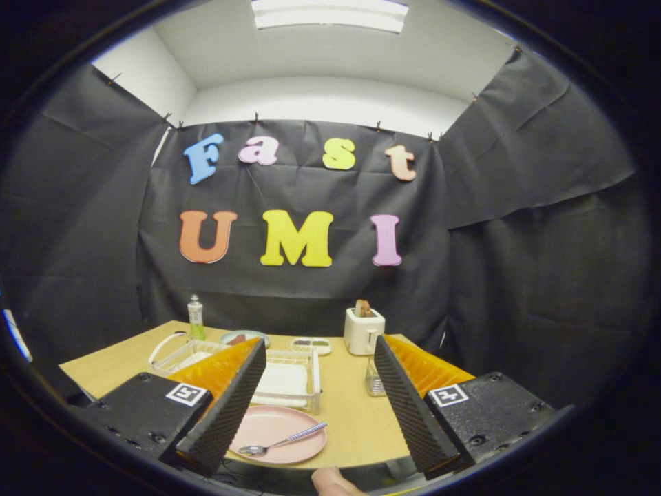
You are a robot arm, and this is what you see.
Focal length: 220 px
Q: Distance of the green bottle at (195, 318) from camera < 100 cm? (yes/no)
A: yes
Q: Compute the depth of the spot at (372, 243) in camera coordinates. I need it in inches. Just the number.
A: 45.0
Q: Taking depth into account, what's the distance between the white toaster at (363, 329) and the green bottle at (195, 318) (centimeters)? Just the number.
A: 63.1
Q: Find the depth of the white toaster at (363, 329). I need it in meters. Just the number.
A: 0.728
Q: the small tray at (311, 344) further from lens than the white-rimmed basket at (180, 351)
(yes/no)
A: yes
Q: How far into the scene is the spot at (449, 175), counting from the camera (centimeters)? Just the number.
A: 117.6
